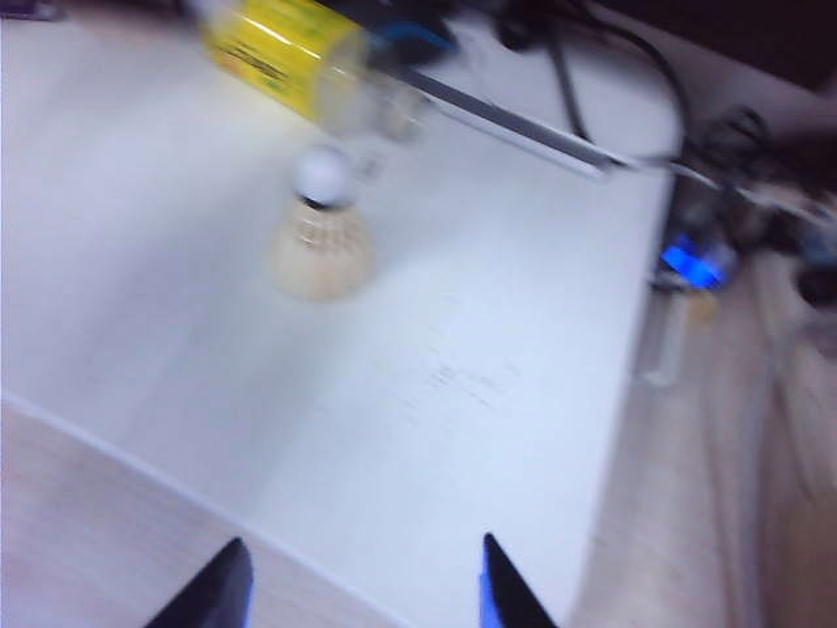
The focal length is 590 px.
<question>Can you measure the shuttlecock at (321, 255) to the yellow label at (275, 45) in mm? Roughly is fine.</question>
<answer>143</answer>
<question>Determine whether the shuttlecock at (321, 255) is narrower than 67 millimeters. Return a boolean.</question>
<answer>true</answer>
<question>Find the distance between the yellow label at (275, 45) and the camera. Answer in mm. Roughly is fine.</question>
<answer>361</answer>
